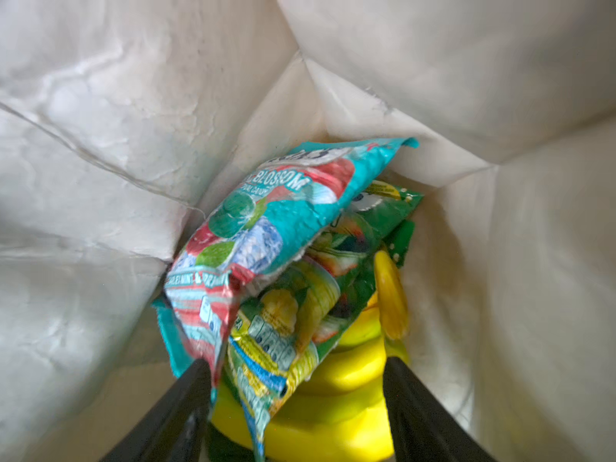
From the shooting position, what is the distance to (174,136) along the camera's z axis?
0.382ft

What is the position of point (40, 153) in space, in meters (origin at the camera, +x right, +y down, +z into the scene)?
(-0.100, -0.027, 0.092)

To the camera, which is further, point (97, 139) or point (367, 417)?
point (367, 417)

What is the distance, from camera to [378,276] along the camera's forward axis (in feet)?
0.471

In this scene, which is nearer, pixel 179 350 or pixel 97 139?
pixel 97 139

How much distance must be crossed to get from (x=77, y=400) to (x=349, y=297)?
161mm

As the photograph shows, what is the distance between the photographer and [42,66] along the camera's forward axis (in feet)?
0.255

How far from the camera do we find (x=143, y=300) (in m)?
0.159

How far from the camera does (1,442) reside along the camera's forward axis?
111 millimetres

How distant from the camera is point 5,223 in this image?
10.1cm

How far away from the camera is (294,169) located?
0.454 feet

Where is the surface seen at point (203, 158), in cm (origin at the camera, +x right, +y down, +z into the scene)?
(-5.7, -3.7, 13.8)

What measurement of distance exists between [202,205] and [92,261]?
6.3cm

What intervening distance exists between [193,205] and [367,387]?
0.156 m

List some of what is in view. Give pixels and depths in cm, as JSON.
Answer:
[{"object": "teal-red packet", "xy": [259, 236], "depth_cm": 12.1}, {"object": "green-yellow packet", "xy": [291, 320], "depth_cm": 14.9}]

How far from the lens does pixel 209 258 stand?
12.8 cm

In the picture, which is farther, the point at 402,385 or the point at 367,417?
the point at 367,417

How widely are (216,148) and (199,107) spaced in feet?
0.087
